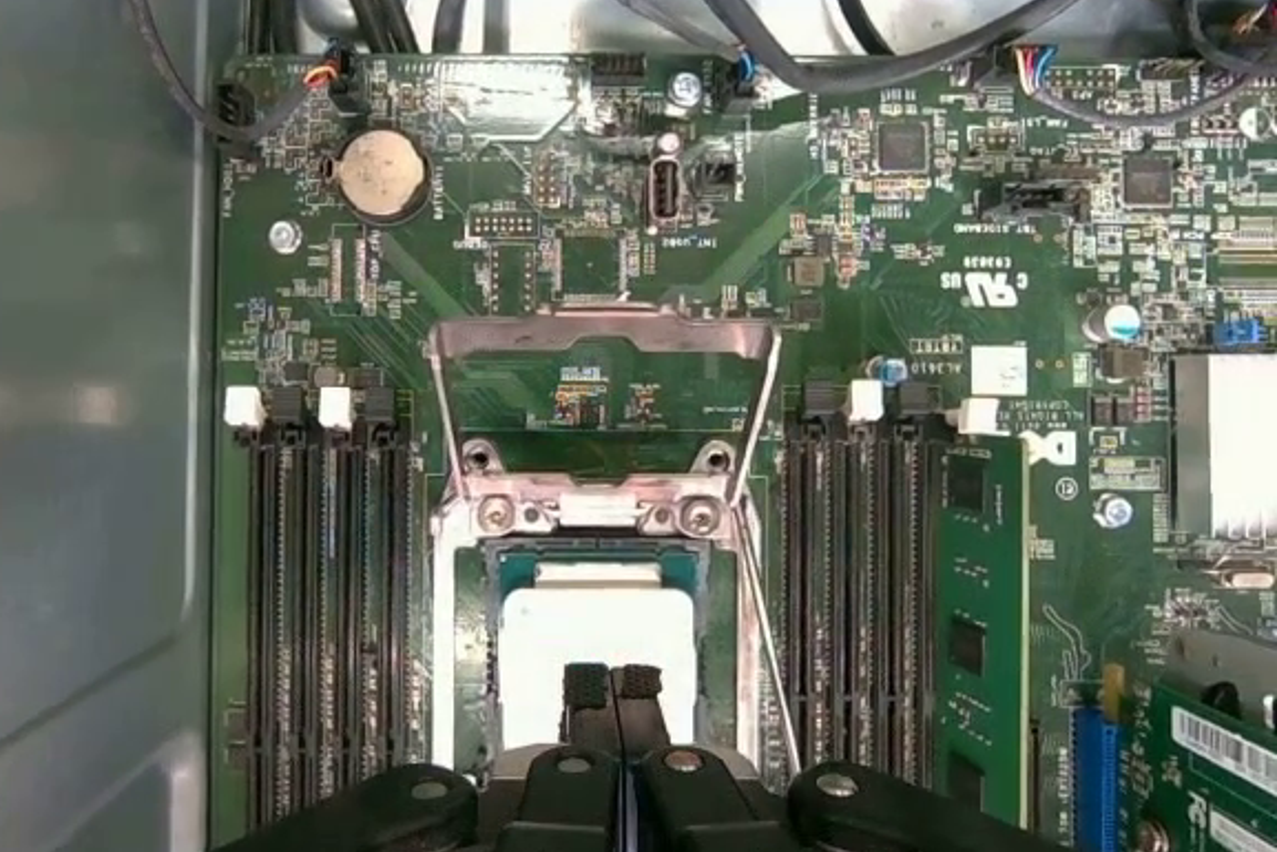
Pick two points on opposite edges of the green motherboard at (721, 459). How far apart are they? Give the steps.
Physical span ≈ 22.6 cm
Endpoints: (217, 443), (1204, 476)
Apparent span = √((1204 − 217)² + (476 − 443)²) = 988 px
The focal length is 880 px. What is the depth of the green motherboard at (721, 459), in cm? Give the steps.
Depth = focal length × physical span ÷ apparent span = 880 × 22.6 ÷ 988 = 20.1 cm
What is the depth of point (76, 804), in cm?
15.5
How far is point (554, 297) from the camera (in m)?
0.207
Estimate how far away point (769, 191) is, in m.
0.207
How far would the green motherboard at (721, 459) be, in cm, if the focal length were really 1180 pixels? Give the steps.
Depth = focal length × physical span ÷ apparent span = 1180 × 22.6 ÷ 988 = 27.0 cm
